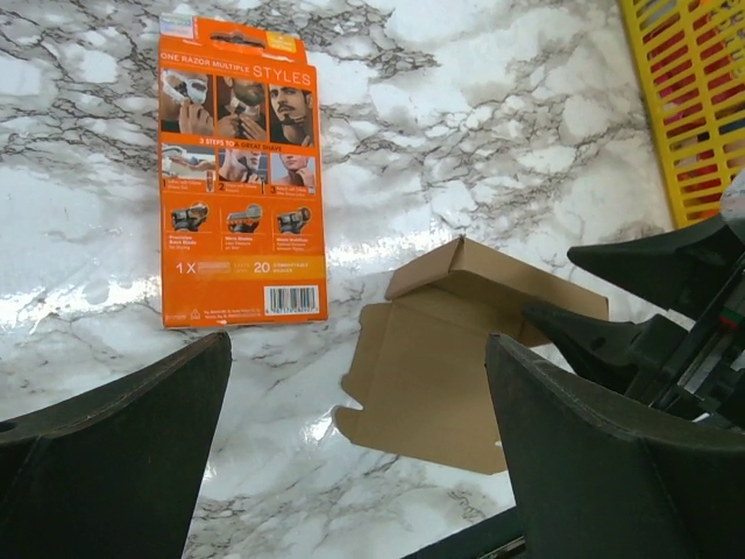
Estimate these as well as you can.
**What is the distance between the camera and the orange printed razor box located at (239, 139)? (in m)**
0.284 meters

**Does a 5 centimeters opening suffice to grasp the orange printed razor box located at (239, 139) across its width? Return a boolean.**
false

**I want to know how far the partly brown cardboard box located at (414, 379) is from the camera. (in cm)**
34.6 centimeters

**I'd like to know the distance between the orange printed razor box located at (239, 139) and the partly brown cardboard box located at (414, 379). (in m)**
0.208 meters

